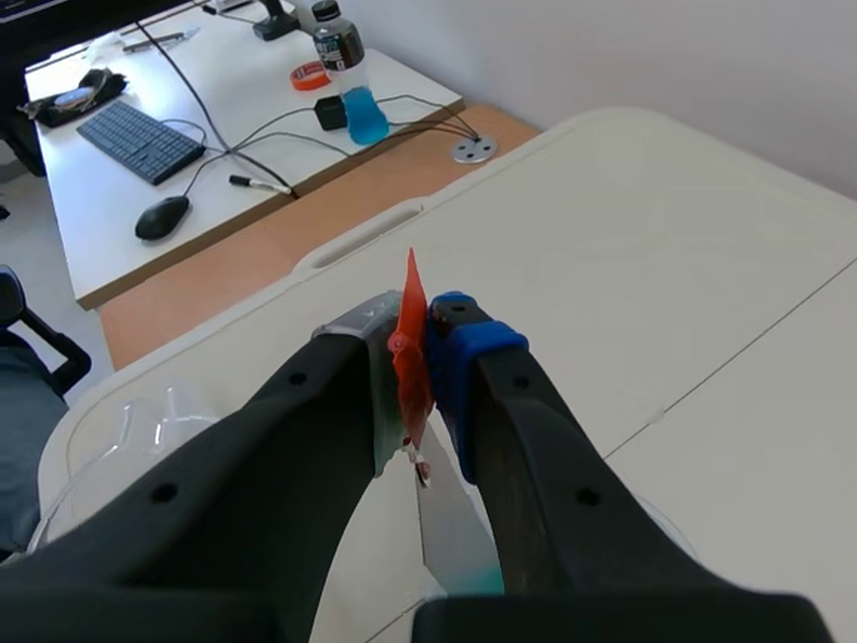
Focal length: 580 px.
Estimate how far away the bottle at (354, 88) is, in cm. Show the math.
Physical size: about 22.5 cm
Opposite edges: (323, 2), (374, 142)
Apparent size = sqrt((374 - 323)^2 + (142 - 2)^2) = 149 px
Distance = focal length * physical size / apparent size = 580 * 22.5 / 149 = 87.6 cm
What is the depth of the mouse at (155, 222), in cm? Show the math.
Physical size: about 9.2 cm
Opposite edges: (137, 234), (189, 202)
Apparent size = sqrt((189 - 137)^2 + (234 - 202)^2) = 61 px
Distance = focal length * physical size / apparent size = 580 * 9.2 / 61 = 87.5 cm
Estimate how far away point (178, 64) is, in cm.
139.1
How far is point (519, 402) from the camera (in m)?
0.085
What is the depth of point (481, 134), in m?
0.950
